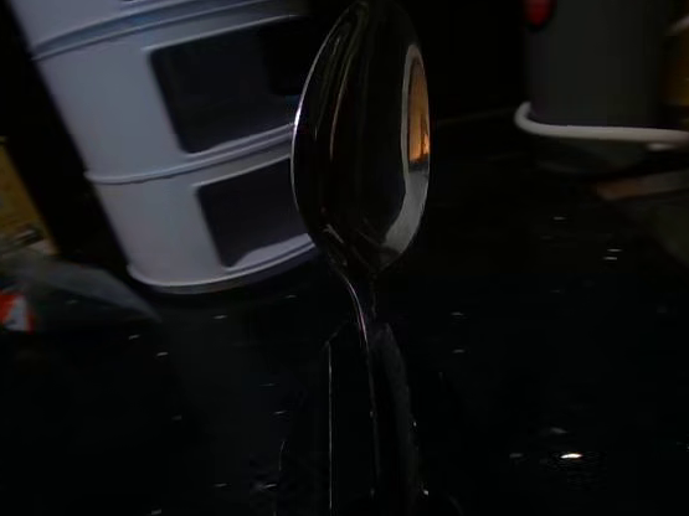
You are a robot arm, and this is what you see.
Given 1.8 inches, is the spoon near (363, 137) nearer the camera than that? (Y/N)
N

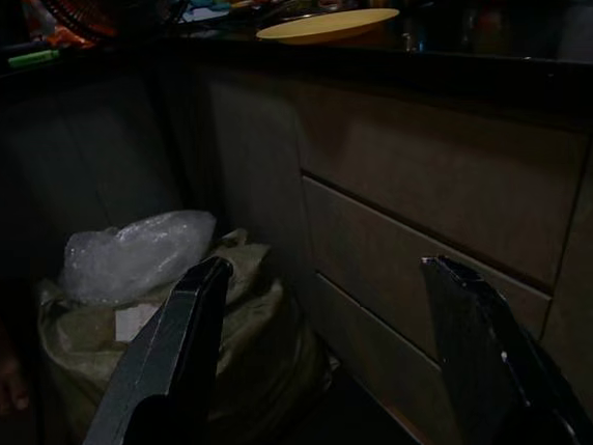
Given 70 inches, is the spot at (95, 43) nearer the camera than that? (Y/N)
Y

